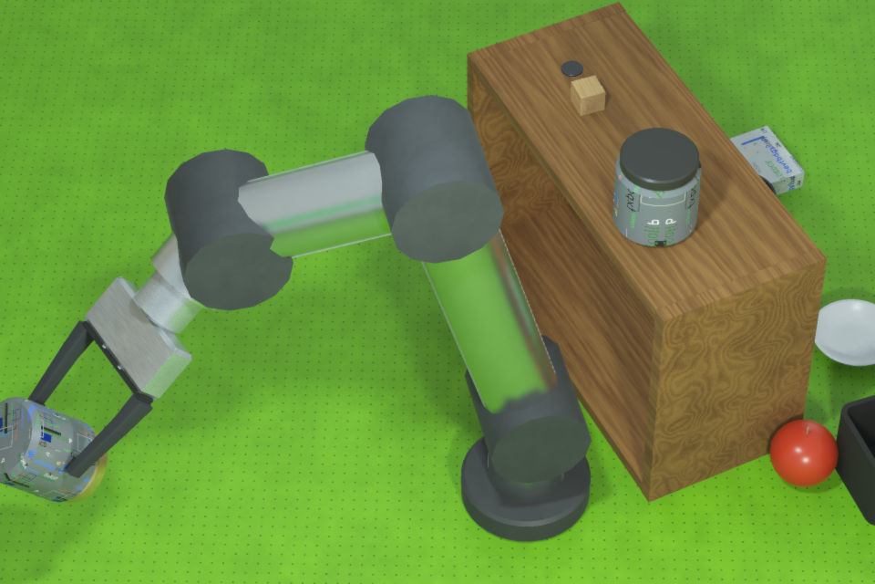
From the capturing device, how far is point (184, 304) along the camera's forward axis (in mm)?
2477

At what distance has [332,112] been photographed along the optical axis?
3191 mm

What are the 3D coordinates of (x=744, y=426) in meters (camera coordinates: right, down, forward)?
(0.334, 0.147, 2.753)

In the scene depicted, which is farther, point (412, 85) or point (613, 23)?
point (412, 85)

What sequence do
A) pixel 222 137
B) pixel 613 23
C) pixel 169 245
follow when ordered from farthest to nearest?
pixel 222 137 → pixel 613 23 → pixel 169 245

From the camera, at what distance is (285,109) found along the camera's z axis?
3.196 metres

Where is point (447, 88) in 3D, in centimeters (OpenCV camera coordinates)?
(1.2, -26.0, 322.0)

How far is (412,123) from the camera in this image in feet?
7.760

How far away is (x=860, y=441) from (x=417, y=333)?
0.541 m

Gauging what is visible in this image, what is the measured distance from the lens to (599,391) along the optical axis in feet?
9.372

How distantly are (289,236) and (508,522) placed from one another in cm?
47.3

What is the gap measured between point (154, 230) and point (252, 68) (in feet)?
0.997

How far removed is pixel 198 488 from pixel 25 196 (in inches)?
20.23

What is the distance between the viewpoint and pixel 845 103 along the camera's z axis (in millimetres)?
3192

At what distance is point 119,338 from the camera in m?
2.506

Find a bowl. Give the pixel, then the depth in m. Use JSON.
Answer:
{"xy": [848, 332], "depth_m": 2.929}

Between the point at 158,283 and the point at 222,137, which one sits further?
the point at 222,137

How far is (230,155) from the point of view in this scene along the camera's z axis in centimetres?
248.4
